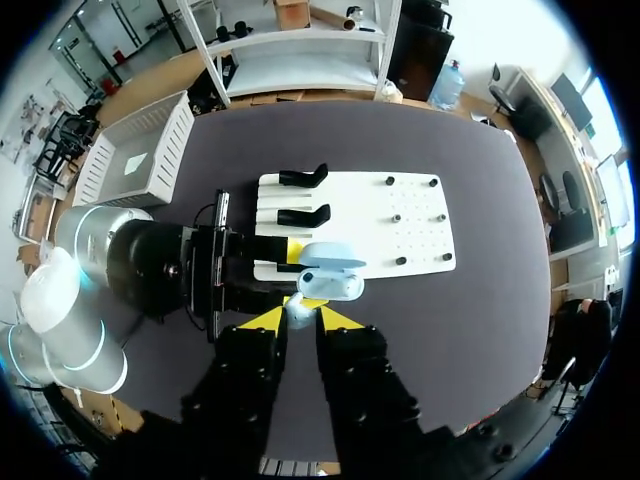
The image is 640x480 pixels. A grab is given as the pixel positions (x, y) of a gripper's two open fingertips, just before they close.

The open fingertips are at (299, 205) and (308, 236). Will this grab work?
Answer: Yes

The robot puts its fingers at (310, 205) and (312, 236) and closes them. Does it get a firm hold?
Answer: Yes

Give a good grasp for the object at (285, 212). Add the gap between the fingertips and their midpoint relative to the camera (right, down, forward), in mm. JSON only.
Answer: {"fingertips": [[303, 206], [304, 235]], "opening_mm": 42, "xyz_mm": [-5, -17, 283]}

